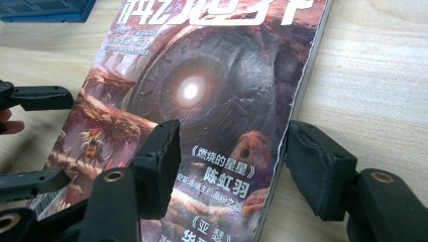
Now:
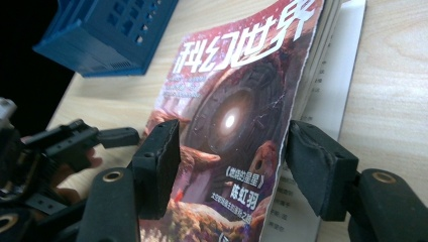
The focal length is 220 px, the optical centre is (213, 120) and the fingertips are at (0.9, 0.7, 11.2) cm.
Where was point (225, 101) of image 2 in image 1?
[182, 64]
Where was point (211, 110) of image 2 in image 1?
[163, 73]
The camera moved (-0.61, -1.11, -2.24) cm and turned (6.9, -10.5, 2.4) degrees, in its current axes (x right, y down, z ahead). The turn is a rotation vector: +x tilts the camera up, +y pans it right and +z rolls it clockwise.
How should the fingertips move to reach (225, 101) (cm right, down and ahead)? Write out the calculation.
Same point in image 1: (182, 64)
Lens distortion: small
With the camera's turn undone = (182, 64) rotated by (-6.9, 10.5, -2.4) degrees = (221, 92)
Shift in y = 92 − 101 = -9 px, too small to triangulate
Estimated depth ≈ 18.2 cm
Right of the camera = (x − centre x) × depth ÷ focal length = (225 − 213) × 18.2 ÷ 220 = 1.0 cm
Down from the camera = (y − centre y) × depth ÷ focal length = (101 − 120) × 18.2 ÷ 220 = -1.6 cm
Offset = (right, down, depth) − fingertips = (1.0, -1.6, 18.2) − (0.9, 0.7, 11.2) = (0.1, -2.3, 7.0) cm
If I closed now, would that point be between the fingertips? no
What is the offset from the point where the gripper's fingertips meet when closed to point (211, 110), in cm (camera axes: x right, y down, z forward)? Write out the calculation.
Same point in image 1: (163, 73)
Lens distortion: small
With the camera's turn undone = (163, 73) rotated by (-6.9, 10.5, -2.4) degrees = (203, 102)
Shift in x = 203 − 211 = -8 px, too small to triangulate
Estimated depth ≈ 18.9 cm
Right of the camera = (x − centre x) × depth ÷ focal length = (211 − 213) × 18.9 ÷ 220 = -0.2 cm
Down from the camera = (y − centre y) × depth ÷ focal length = (110 − 120) × 18.9 ÷ 220 = -0.9 cm
Offset = (right, down, depth) − fingertips = (-0.2, -0.9, 18.9) − (0.9, 0.7, 11.2) = (-1.1, -1.6, 7.7) cm
If I closed now, would that point be between the fingertips? no
